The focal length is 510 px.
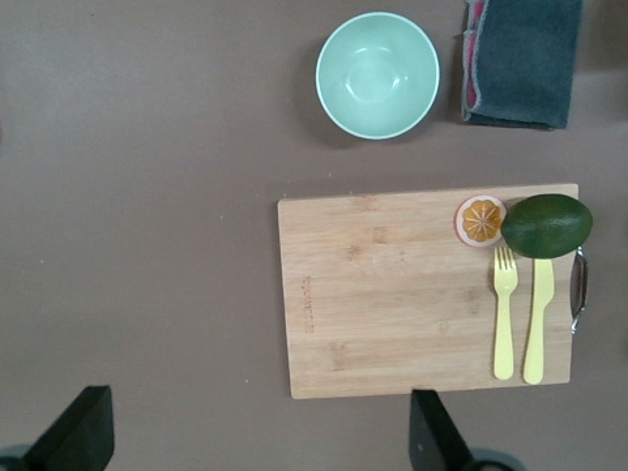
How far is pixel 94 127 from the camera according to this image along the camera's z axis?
21.44 inches

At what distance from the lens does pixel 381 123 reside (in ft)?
1.704

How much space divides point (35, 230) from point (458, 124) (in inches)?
19.31

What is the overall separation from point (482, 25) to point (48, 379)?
63.4 cm

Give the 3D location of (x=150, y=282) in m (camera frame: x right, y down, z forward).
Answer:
(-0.189, 0.054, 0.583)

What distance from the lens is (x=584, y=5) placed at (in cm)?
52.7

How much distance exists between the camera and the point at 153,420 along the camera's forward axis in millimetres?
620

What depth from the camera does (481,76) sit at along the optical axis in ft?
1.675

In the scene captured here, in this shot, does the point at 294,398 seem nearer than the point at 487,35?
No

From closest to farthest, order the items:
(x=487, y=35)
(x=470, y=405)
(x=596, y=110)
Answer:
1. (x=487, y=35)
2. (x=596, y=110)
3. (x=470, y=405)

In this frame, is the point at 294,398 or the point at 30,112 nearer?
the point at 30,112

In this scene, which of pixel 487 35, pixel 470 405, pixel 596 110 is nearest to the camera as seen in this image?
pixel 487 35

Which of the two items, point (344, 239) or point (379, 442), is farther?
point (379, 442)

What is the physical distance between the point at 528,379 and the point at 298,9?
1.609ft

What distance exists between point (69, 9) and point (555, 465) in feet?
2.553

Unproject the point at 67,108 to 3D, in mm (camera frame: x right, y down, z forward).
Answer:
(-271, -139, 540)

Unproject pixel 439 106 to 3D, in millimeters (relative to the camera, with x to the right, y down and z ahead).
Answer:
(136, -141, 547)

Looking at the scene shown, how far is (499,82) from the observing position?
51.2 centimetres

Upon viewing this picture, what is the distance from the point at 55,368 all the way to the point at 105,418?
1.744ft

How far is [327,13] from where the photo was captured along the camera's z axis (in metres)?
0.524

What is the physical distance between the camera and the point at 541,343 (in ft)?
1.937

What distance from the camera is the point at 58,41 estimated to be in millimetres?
524

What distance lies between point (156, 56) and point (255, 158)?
0.152 meters
